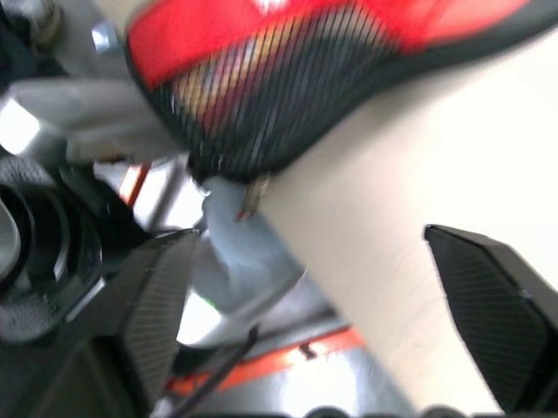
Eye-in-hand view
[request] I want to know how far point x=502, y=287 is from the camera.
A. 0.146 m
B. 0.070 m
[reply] B
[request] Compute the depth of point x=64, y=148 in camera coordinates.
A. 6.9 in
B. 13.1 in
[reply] B
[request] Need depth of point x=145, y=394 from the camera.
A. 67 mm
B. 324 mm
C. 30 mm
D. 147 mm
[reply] A
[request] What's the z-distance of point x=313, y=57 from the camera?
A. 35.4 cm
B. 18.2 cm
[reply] B
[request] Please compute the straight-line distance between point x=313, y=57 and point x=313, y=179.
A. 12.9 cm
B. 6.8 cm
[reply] B
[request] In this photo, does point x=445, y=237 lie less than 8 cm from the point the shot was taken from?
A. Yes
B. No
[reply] B
